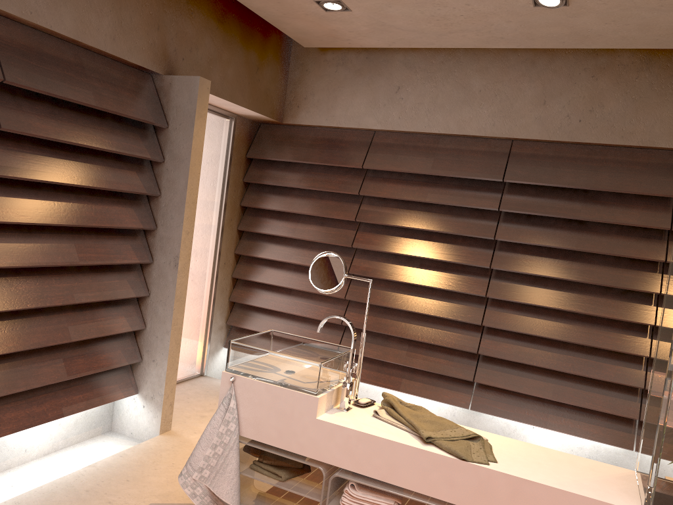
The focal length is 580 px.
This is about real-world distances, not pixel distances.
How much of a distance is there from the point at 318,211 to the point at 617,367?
223 cm

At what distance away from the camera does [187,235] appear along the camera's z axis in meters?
3.25

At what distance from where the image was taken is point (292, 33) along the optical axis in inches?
151

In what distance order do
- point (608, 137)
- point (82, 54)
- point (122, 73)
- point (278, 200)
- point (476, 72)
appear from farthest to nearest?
point (278, 200)
point (476, 72)
point (608, 137)
point (122, 73)
point (82, 54)

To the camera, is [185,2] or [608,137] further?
[608,137]

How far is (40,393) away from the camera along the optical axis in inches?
110

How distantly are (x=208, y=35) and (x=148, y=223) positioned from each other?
4.03 feet

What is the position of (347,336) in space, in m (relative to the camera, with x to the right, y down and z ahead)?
(0.08, 0.62, 4.26)

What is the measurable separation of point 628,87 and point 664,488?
2631 millimetres

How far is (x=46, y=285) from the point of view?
2712 millimetres

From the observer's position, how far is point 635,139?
3514 mm

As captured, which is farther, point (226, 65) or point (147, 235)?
point (226, 65)

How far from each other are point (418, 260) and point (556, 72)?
59.0 inches

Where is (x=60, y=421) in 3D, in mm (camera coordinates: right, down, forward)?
(-1455, 891, 3068)

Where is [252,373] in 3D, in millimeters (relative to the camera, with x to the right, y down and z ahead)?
(-325, 464, 2244)

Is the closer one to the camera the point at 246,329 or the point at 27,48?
the point at 27,48

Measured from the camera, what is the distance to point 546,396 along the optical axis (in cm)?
366

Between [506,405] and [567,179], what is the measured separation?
58.9 inches

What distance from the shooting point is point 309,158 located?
4327mm

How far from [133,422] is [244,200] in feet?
6.23

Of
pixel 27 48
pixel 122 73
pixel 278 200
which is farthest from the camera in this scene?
pixel 278 200

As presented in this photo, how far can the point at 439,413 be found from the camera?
162 inches

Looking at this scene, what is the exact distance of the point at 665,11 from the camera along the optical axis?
9.00 feet
